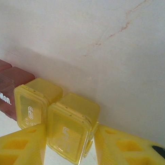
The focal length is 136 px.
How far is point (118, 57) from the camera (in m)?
0.087
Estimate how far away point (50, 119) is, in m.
0.084
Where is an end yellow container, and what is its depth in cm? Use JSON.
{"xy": [69, 132], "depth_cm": 8.0}
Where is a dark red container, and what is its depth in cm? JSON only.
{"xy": [6, 90], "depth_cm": 10.2}
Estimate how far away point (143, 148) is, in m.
0.062
